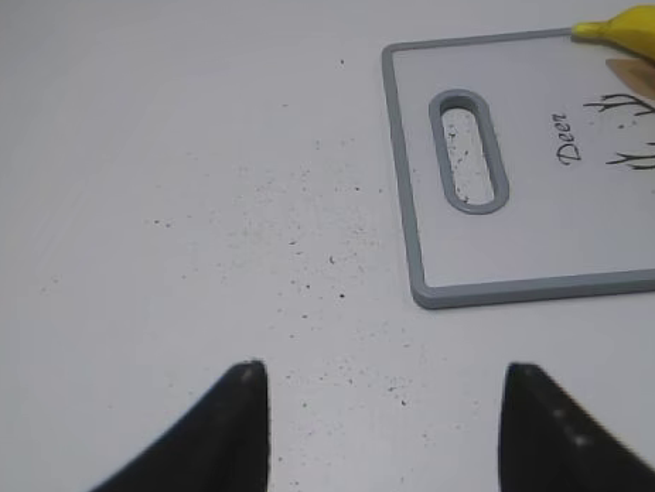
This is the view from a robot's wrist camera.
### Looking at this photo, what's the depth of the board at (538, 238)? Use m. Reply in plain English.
Along the camera's viewing axis, the board at (538, 238) is 0.398 m out.

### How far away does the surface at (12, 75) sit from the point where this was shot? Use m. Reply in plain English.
The camera is separated from the surface at (12, 75) by 0.533 m.

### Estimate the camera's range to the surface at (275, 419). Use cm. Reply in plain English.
In camera coordinates, the surface at (275, 419) has a depth of 35.3 cm.

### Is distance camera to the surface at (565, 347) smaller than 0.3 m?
no

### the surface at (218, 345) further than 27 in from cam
no

